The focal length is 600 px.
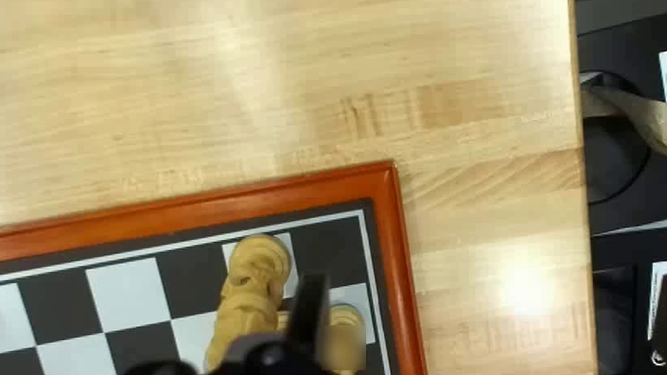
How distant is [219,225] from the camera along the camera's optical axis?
1.168ft

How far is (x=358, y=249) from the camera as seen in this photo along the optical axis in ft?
1.180

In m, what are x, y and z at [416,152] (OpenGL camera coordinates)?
(0.052, 0.022, -0.373)

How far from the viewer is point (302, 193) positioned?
359 mm

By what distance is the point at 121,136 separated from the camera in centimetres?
36.6

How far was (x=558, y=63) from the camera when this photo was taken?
0.368 m

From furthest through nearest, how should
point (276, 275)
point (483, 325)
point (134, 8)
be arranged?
point (483, 325), point (134, 8), point (276, 275)

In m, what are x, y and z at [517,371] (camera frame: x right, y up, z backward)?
(0.127, -0.127, -0.396)

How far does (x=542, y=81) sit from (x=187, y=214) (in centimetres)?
23.0

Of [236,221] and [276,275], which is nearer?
[276,275]

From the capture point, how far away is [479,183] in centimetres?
37.7

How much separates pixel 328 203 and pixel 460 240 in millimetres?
92

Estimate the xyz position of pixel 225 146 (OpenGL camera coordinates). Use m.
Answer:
(-0.064, 0.024, -0.368)

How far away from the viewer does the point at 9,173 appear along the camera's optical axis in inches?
14.42

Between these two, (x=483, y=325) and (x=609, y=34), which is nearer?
(x=483, y=325)

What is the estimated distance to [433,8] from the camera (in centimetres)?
36.1

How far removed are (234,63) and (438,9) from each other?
0.409 feet

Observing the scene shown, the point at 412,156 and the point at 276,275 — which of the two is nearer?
the point at 276,275

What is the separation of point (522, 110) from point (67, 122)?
0.271 metres

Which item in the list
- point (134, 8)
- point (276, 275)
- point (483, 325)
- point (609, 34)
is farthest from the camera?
point (609, 34)

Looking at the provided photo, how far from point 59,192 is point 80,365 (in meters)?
0.104

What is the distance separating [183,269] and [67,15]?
156mm

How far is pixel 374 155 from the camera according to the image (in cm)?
37.3
